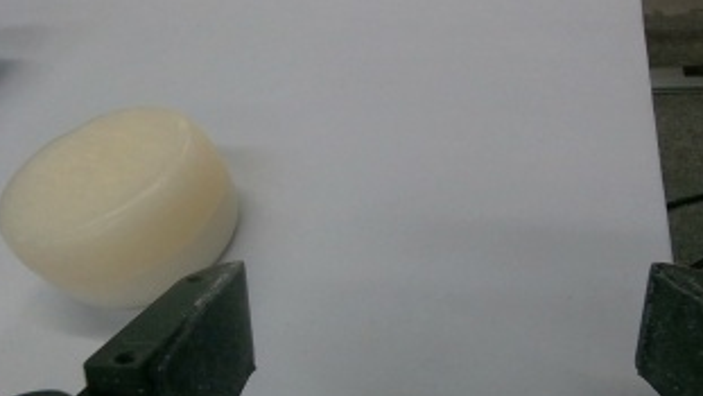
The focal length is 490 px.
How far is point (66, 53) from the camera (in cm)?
29.1
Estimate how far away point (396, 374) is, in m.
0.128
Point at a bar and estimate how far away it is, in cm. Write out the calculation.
Position in the image: (118, 204)
Edge pixels: (29, 267), (216, 148)
Apparent size = sqrt((216 - 29)^2 + (267 - 148)^2) = 222 px
Physical size: about 6.1 cm
Depth = focal length * physical size / apparent size = 490 * 6.1 / 222 = 13.5 cm
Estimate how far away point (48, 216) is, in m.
0.134
